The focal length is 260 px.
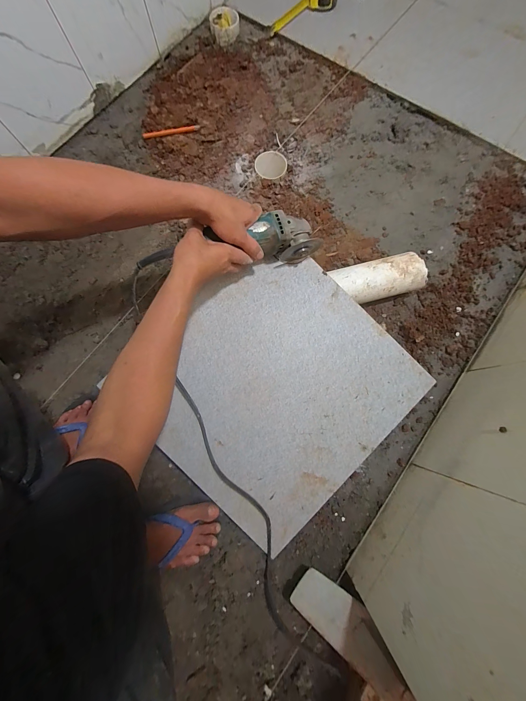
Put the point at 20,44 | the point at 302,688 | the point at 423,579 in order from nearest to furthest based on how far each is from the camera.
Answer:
the point at 423,579
the point at 302,688
the point at 20,44

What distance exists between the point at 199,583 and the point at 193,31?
1.519 m

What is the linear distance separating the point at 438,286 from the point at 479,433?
15.09 inches

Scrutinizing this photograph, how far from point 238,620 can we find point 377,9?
1.704 m

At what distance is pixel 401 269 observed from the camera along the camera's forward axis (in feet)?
1.881

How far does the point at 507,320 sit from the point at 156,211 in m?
0.752

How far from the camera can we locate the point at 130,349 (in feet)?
1.157

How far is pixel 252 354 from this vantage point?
0.544 meters

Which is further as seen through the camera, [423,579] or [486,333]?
[486,333]

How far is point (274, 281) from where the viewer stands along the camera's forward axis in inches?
21.77

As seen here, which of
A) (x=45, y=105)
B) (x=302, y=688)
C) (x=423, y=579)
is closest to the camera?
(x=423, y=579)

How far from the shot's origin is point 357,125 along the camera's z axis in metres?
0.774

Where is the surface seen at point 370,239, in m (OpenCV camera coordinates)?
(0.282, -0.291, 0.694)

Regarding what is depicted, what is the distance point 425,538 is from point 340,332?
0.373 m

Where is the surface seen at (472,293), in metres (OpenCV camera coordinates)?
(0.529, -0.144, 0.666)

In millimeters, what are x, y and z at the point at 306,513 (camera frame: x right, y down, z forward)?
(87, 330, 533)

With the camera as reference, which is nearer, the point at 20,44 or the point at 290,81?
the point at 20,44

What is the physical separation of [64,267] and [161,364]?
1.846 feet

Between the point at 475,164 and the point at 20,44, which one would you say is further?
the point at 475,164

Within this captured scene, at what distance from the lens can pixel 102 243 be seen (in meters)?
0.700

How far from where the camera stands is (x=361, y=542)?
53.1 cm

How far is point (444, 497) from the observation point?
1.428 ft

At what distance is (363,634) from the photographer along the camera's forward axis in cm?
45.3
